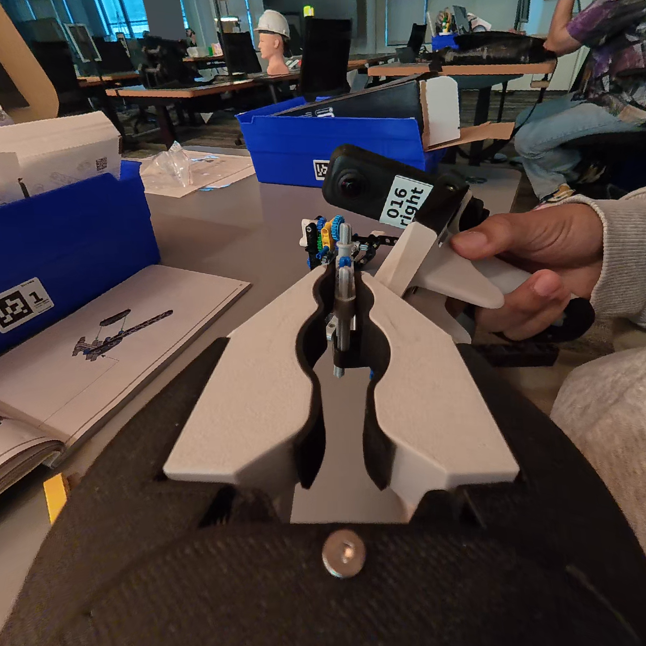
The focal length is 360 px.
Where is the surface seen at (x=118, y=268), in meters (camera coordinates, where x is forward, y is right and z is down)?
(0.368, -0.197, -0.055)

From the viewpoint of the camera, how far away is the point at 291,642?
0.146 ft

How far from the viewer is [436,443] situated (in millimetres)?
69

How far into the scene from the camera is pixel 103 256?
34.9cm

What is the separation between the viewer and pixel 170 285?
1.183 feet

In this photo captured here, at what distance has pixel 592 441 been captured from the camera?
144 millimetres

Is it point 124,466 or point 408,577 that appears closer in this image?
point 408,577

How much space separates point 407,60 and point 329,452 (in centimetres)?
216.0

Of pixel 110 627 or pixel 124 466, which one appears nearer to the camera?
pixel 110 627

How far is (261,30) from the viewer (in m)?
2.540

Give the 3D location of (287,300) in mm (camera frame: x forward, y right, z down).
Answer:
(112, -10, -7)

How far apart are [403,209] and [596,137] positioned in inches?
67.29

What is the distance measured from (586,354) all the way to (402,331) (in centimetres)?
22.6

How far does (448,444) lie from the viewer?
6.9 cm

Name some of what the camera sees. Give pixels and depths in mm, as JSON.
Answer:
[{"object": "blue bin", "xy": [37, 249], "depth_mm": 300}, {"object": "grey axle", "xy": [343, 295], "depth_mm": 130}, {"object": "open instruction booklet", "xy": [107, 333], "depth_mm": 309}, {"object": "black beam", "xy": [348, 356], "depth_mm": 144}, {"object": "grey table", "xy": [223, 221], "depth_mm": 486}, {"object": "small multicoloured lego assembly", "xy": [325, 239], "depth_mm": 320}]

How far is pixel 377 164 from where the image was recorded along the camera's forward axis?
0.822 ft

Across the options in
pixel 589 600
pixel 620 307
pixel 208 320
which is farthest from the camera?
pixel 208 320

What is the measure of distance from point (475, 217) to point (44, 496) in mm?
317
